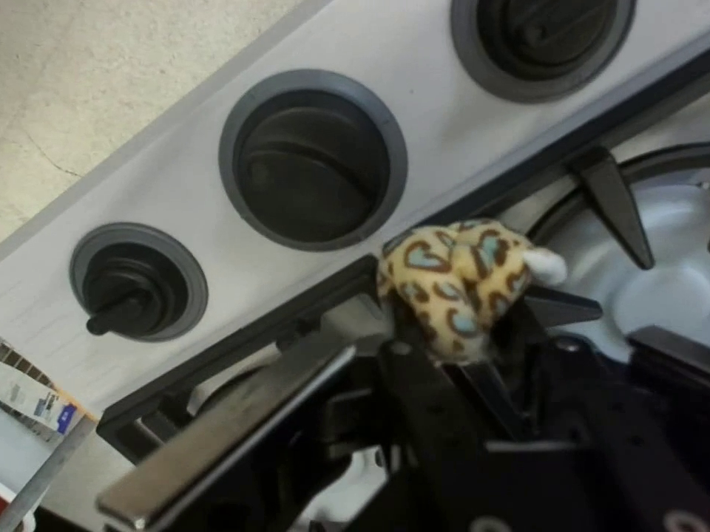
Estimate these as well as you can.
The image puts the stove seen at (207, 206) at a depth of 21.5 cm.
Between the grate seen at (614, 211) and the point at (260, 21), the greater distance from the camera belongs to the point at (260, 21).
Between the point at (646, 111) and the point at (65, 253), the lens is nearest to the point at (646, 111).
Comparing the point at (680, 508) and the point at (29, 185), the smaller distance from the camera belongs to the point at (680, 508).
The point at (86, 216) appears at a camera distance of 22.5 cm.
